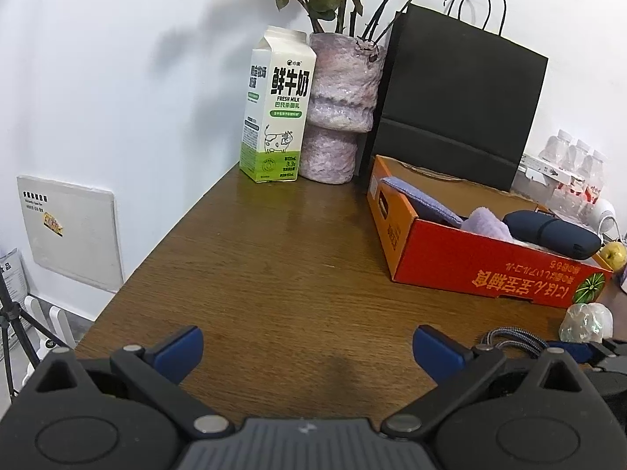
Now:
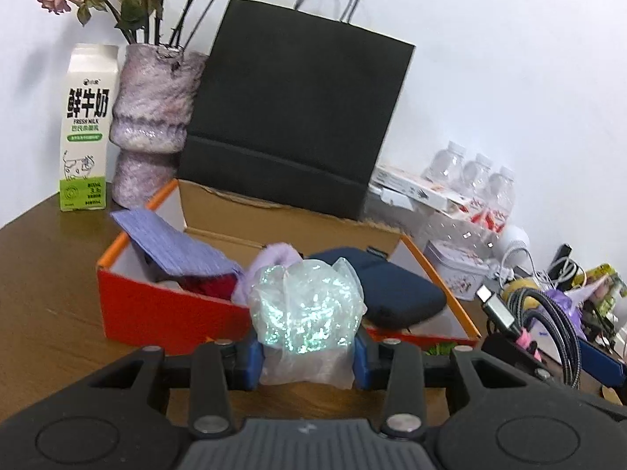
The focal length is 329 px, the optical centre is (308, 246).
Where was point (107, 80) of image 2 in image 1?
[307, 63]
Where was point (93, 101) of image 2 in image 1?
[295, 80]
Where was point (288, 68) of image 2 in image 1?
[462, 69]
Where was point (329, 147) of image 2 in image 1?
[493, 134]
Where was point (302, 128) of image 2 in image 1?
[474, 118]
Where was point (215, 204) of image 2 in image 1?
[409, 177]
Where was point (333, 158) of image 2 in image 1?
[495, 143]
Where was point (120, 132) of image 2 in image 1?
[318, 111]
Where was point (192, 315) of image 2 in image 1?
[478, 252]
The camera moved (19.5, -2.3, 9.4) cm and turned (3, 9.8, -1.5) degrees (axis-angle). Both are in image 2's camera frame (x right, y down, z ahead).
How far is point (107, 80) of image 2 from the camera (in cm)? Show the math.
In image 1: (307, 63)
Lens distortion: too large to triangulate
Estimated depth: about 32.8 cm
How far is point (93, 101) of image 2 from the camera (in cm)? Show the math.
In image 1: (295, 80)
Lens distortion: too large to triangulate
Estimated depth: about 32.8 cm
